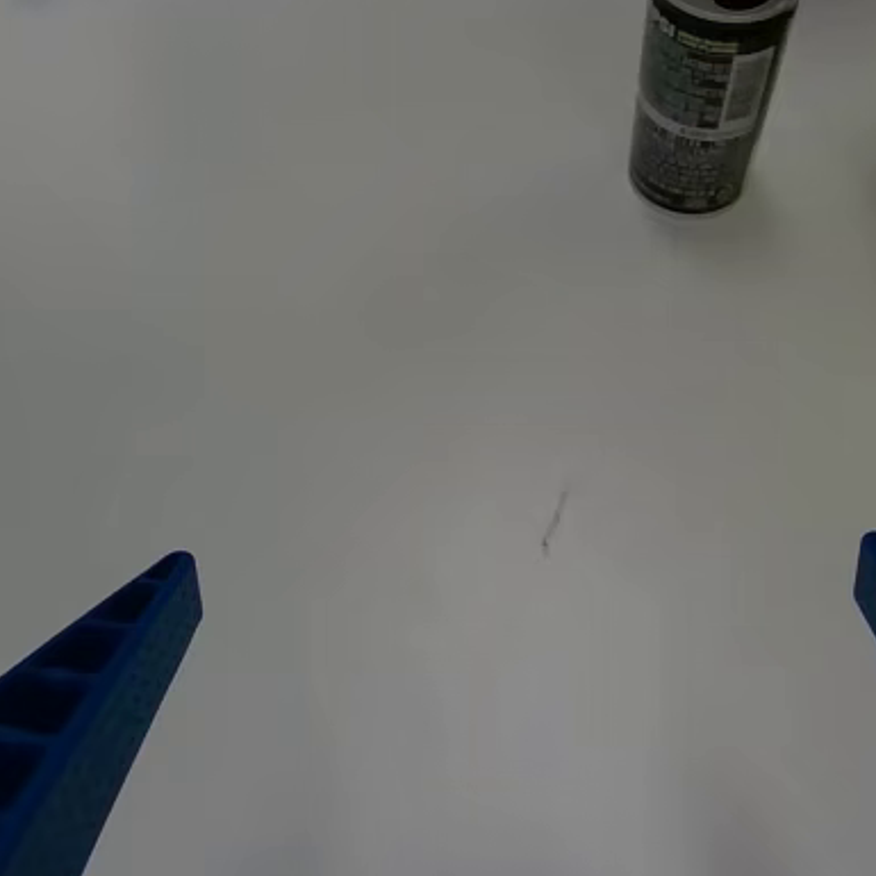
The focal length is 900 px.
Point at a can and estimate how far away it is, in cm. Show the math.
Position in the image: (715, 19)
Endpoints: (643, 56), (775, 82)
Size in pixels = sqrt((775 - 643)^2 + (82 - 56)^2) = 135 px
Actual size: about 4.9 cm
Distance = focal length * actual size / size in pixels = 900 * 4.9 / 135 = 32.7 cm
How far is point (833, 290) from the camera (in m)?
0.358
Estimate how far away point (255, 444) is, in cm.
31.6
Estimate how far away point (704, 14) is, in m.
0.298
